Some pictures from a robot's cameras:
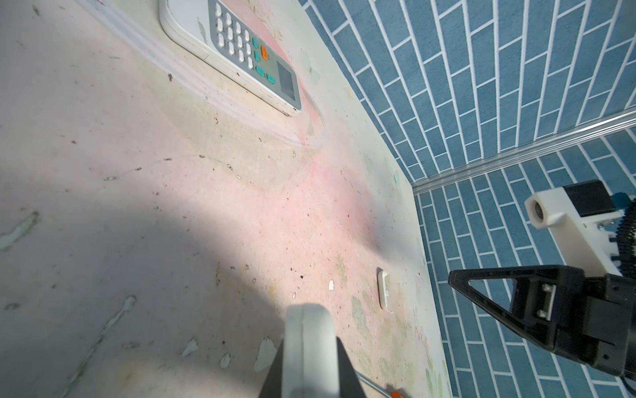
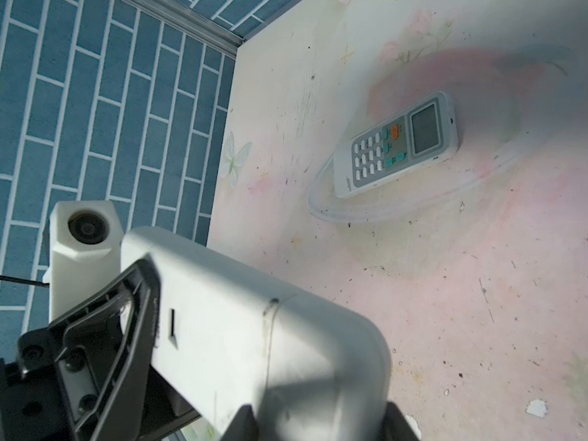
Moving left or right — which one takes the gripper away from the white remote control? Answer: left
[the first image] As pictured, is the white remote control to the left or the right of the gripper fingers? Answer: left
